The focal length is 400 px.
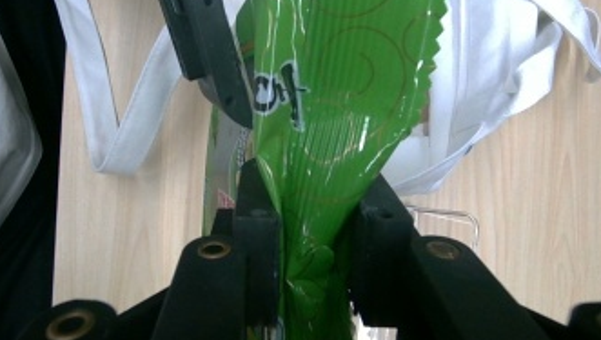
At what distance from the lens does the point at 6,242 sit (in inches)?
13.48

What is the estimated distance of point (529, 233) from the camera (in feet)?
1.197

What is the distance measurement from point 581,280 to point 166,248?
1.209ft

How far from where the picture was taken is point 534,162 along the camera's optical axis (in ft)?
1.195

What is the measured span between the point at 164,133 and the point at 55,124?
0.428 ft

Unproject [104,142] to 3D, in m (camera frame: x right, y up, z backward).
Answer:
(-0.147, 0.020, -0.284)

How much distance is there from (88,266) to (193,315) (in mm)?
285

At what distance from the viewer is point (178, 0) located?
0.321ft

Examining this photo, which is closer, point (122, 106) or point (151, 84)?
point (151, 84)

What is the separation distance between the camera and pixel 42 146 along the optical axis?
34.4 centimetres

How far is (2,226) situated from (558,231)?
50.4cm

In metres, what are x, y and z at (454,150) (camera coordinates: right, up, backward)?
(0.092, 0.012, -0.245)

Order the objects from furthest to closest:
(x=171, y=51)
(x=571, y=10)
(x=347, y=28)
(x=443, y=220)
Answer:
(x=443, y=220) → (x=571, y=10) → (x=171, y=51) → (x=347, y=28)

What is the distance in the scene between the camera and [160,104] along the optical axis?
9.47 inches

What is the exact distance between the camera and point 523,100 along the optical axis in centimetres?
22.2

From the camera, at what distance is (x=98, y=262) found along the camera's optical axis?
0.292m

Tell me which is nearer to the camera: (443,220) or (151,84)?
(151,84)

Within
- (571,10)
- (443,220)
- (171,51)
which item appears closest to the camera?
(171,51)

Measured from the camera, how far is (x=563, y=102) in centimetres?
36.9

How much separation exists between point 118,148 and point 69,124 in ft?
0.239

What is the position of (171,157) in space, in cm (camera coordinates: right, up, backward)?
(-10.1, 1.0, -30.2)

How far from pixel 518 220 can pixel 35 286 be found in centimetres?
44.3

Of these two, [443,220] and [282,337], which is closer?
[282,337]
